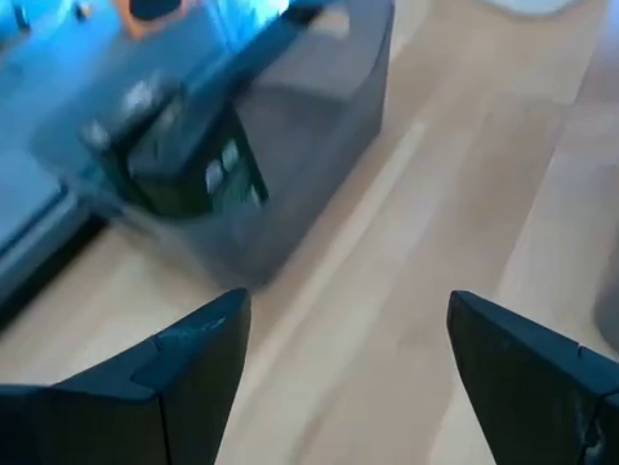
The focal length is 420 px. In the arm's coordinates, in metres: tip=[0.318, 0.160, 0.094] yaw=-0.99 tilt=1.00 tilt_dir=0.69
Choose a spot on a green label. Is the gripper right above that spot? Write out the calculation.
Green label: at (192, 168)
Spot straight below the gripper: (371, 414)
Offset right in the image ≈ -0.070 m
Offset up in the image ≈ 0.089 m
Image right, in the arm's axes = (cos(yaw), sin(yaw)) = (cos(-0.99), sin(-0.99)) = (0.549, -0.836)
Image up, in the arm's axes = (-sin(yaw), cos(yaw)) = (0.836, 0.549)
Move = offset right × image right + offset up × image up = -0.070 × (0.549, -0.836) + 0.089 × (0.836, 0.549) = (0.036, 0.107) m
Goal = tip + move = (0.318, 0.160) + (0.036, 0.107) = (0.354, 0.267) m
Distance to move = √(0.036² + 0.107²) = 0.113 m
Lined up (within 0.02 m)? 0.113 ≥ 0.02, so no
